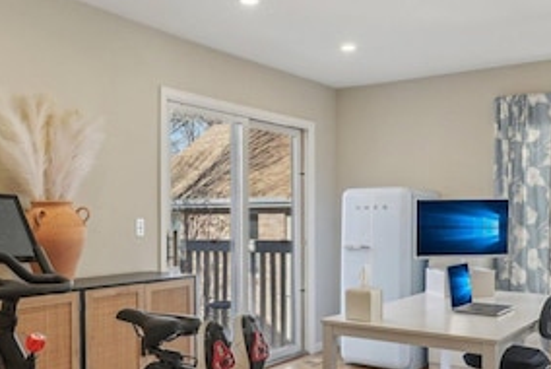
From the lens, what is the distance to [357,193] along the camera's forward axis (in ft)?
17.3

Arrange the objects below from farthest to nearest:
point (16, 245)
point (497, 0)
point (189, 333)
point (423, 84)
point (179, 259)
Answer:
point (423, 84), point (179, 259), point (497, 0), point (16, 245), point (189, 333)

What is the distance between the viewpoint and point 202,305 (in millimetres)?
4762

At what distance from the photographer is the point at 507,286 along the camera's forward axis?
16.0 feet

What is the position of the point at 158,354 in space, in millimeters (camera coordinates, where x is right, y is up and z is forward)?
(-327, -475, 1636)

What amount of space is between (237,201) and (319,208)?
106 cm

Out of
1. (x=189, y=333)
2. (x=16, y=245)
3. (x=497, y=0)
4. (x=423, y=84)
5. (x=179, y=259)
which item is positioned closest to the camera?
(x=189, y=333)

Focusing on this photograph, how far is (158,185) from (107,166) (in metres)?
0.42

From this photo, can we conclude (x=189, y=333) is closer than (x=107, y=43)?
Yes

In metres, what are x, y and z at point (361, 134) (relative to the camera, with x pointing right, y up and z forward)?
(0.84, 0.47, 5.90)

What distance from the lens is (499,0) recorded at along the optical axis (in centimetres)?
364

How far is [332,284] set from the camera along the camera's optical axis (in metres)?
5.81

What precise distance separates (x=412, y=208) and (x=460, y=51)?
1303 millimetres

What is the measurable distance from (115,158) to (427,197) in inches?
111

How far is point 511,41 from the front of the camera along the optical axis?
4466mm

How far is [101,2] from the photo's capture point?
3.66m

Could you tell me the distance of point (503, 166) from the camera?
4968 mm

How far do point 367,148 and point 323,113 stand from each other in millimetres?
549

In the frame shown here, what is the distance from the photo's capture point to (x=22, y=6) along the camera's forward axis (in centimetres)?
335

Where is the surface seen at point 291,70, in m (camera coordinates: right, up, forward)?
(0.14, 0.98, 5.34)

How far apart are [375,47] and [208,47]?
4.14ft

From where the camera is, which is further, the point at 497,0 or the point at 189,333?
the point at 497,0
